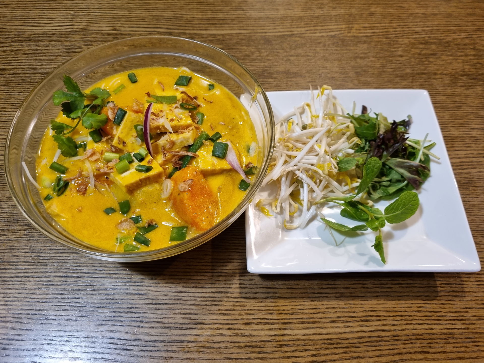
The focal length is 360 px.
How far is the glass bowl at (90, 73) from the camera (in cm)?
34.4
